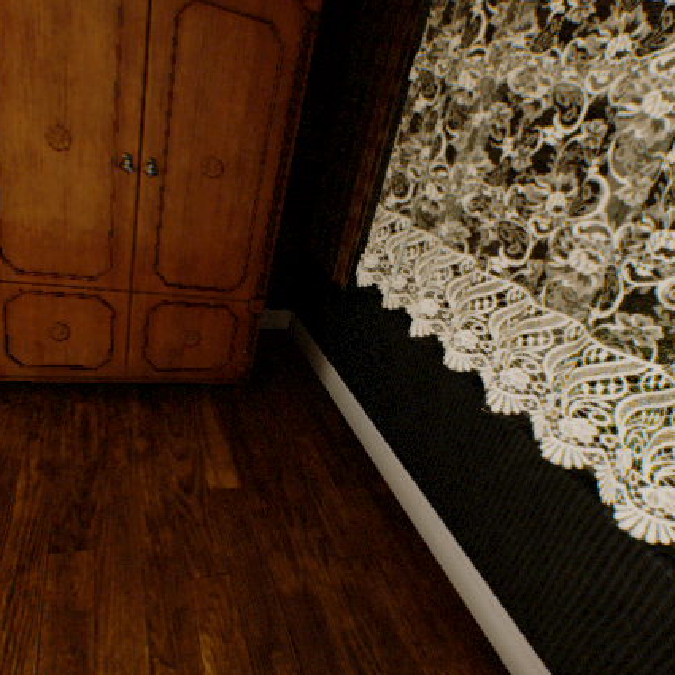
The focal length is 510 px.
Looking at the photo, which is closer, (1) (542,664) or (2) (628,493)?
(2) (628,493)

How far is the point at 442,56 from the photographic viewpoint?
2.64m

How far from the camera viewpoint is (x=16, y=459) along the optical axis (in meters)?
2.15

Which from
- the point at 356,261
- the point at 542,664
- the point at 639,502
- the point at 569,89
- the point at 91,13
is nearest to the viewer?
the point at 639,502

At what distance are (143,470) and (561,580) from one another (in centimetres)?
175

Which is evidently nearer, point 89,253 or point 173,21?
point 173,21

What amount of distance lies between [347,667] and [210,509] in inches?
33.6

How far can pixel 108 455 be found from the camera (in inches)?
91.1

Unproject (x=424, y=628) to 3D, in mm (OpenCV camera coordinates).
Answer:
(334, 1114, 1882)

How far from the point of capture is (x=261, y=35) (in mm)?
2263

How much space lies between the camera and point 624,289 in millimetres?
10604

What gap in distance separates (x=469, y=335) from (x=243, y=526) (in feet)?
4.65

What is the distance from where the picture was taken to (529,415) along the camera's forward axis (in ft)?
6.36

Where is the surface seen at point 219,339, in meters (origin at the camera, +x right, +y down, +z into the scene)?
(-0.66, 0.02, 2.85)

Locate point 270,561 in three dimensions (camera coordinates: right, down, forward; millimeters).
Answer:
(-268, 903, 1992)

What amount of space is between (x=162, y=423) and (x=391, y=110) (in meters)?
1.96

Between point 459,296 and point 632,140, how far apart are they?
6.16m

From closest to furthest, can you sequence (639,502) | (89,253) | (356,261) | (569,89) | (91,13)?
(639,502), (569,89), (91,13), (89,253), (356,261)

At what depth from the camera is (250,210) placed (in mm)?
2586

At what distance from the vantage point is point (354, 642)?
1761 mm

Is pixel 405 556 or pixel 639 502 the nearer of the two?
pixel 639 502

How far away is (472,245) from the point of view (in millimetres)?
12258

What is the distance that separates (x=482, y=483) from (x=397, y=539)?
0.53 m
